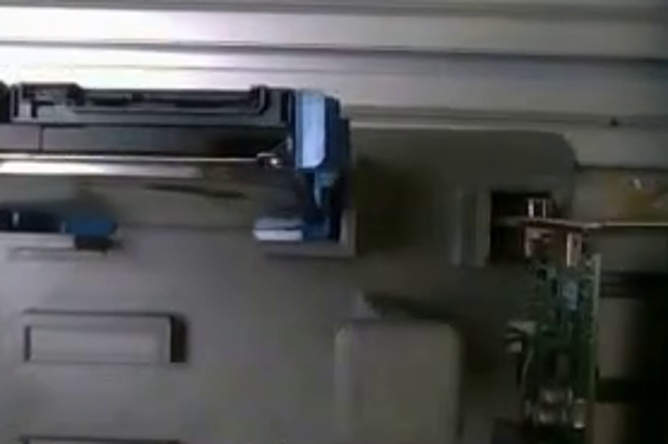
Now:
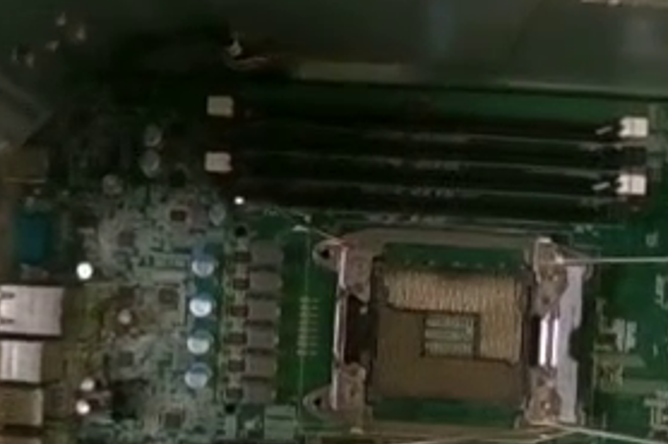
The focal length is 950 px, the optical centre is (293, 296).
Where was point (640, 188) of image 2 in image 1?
out of view
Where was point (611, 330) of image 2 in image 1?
out of view
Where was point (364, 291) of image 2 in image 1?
out of view
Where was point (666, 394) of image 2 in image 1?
out of view
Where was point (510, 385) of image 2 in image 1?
out of view
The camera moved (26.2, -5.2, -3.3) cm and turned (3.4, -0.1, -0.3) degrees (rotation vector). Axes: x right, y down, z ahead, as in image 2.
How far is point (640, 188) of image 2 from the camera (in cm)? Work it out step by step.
Same point in image 1: out of view, so can't triangulate
Estimated depth ≈ 33.3 cm
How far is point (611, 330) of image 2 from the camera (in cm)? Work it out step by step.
Same point in image 1: out of view, so can't triangulate
Estimated depth ≈ 35.1 cm
